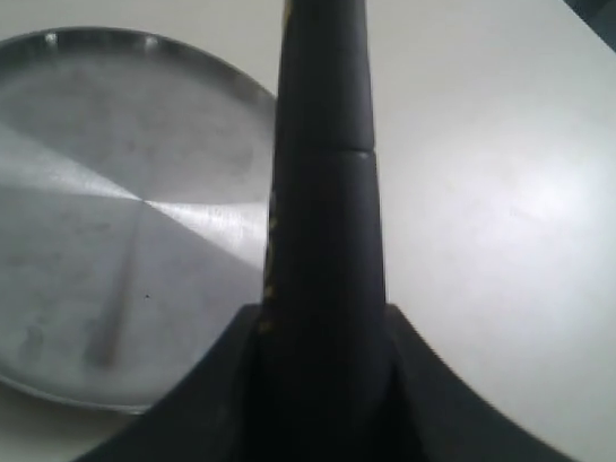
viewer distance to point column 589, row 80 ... 67.8 cm
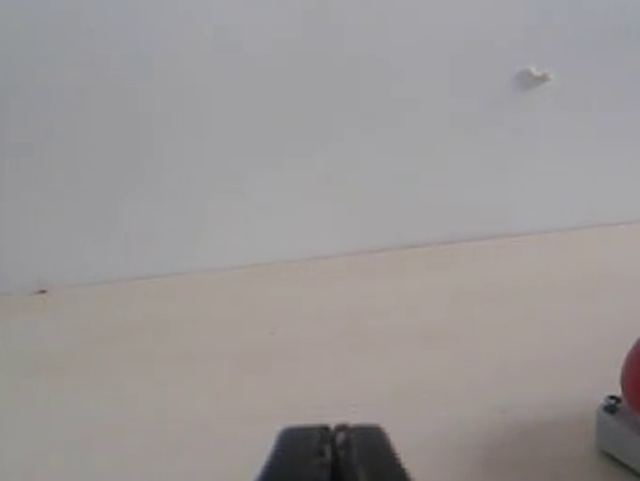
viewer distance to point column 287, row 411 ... 52.6 cm
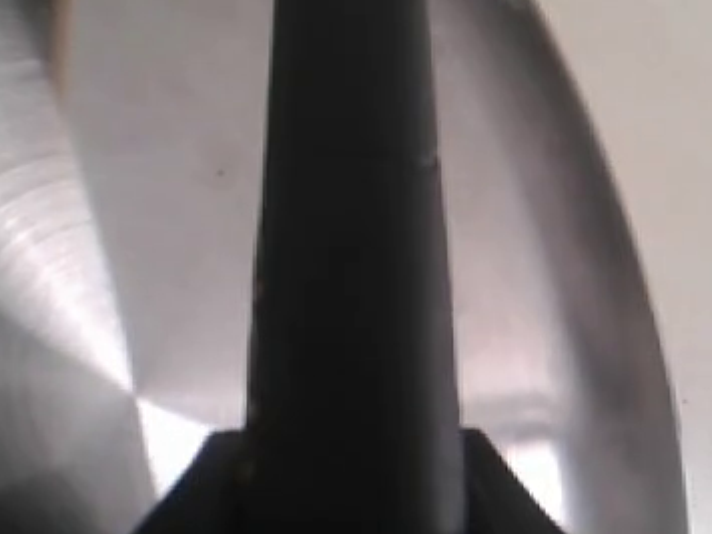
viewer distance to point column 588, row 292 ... 22.2 cm
